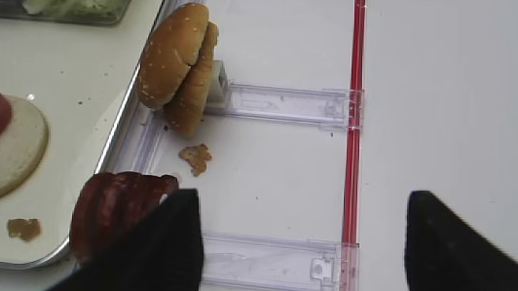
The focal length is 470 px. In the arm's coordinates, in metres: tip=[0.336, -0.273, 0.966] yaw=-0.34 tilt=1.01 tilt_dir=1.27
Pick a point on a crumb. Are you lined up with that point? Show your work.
Crumb: at (195, 158)
Where the gripper would land, going straight down: below the image
Gap right in the image ≈ -0.094 m
Gap up in the image ≈ 0.136 m
Image right, in the arm's axes = (cos(yaw), sin(yaw)) = (cos(-0.34), sin(-0.34)) = (0.943, -0.333)
Image up, in the arm's axes = (-sin(yaw), cos(yaw)) = (0.333, 0.943)
Move = gap right × image right + gap up × image up = -0.094 × (0.943, -0.333) + 0.136 × (0.333, 0.943) = (-0.043, 0.160) m
New position = tip + move = (0.336, -0.273) + (-0.043, 0.160) = (0.293, -0.113) m
Length of the move = √((-0.043)² + 0.160²) = 0.166 m
Lined up (within 0.02 m)? 0.166 ≥ 0.02, so no
